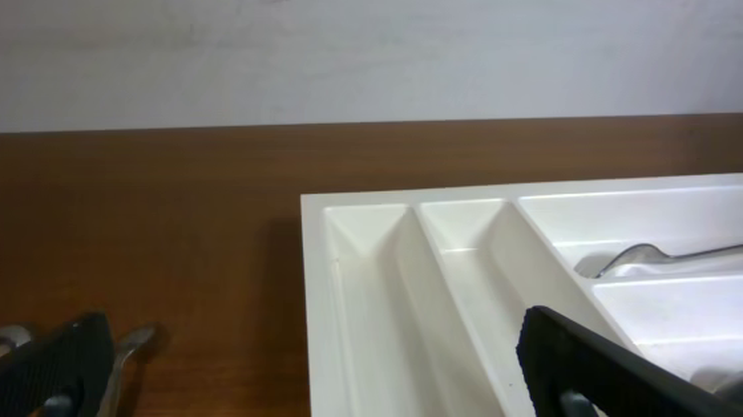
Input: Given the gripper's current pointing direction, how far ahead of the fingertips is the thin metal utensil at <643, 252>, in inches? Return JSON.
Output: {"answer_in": 8.9}
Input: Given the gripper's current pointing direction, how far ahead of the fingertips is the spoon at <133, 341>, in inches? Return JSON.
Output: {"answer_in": 5.6}
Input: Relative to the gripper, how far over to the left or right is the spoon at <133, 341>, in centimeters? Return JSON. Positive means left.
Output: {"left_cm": 12.6}
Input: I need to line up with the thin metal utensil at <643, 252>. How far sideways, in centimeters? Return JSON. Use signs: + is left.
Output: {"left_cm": -27.4}
